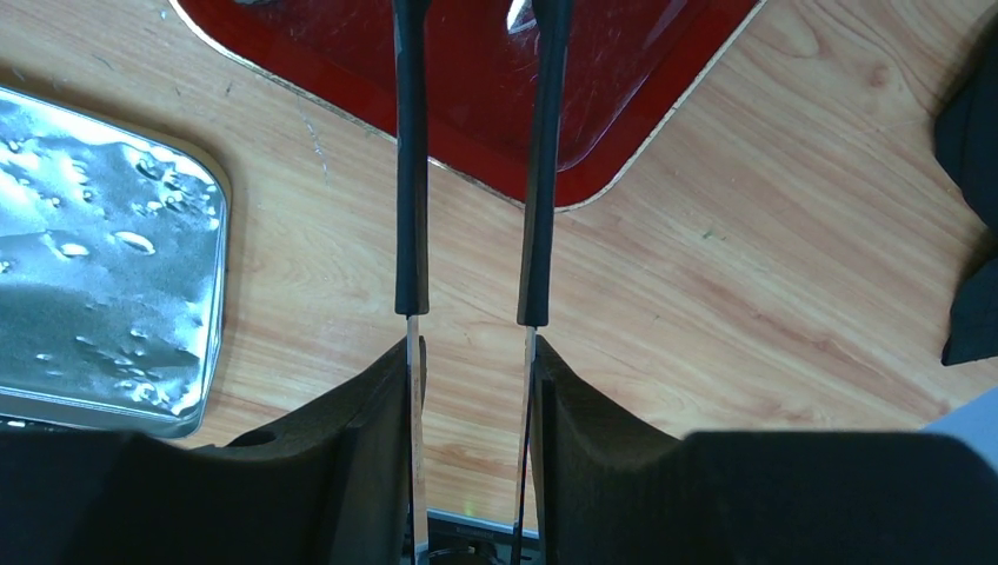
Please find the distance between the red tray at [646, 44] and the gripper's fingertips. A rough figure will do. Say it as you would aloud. one hundred twenty-eight millimetres
